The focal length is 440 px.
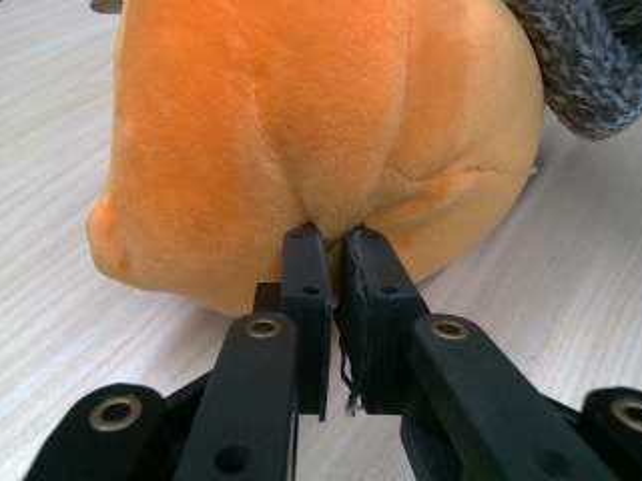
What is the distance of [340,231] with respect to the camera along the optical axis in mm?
100

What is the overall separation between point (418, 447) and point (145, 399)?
43 mm

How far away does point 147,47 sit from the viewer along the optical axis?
83 millimetres

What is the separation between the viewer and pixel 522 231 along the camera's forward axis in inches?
7.15

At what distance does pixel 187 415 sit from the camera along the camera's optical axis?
0.205ft

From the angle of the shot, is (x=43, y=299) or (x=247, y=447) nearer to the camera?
(x=247, y=447)

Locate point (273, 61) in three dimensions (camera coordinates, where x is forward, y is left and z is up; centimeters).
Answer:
(8.7, 1.0, 3.6)

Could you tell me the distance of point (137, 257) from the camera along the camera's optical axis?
104 mm

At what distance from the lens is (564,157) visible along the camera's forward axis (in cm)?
21.1

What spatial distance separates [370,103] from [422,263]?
0.180 ft

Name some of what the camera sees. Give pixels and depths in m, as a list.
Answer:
- orange plush (311, 121): 0.102 m

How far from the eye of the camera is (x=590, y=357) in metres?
0.15

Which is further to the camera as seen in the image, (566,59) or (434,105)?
(566,59)

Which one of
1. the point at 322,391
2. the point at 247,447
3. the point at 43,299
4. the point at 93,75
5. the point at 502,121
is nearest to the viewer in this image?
the point at 247,447

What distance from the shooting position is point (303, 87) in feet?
0.33

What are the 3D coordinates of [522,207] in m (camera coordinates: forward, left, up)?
(0.189, -0.085, 0.014)

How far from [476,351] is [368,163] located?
2.15 inches

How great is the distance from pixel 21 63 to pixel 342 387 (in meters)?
0.29
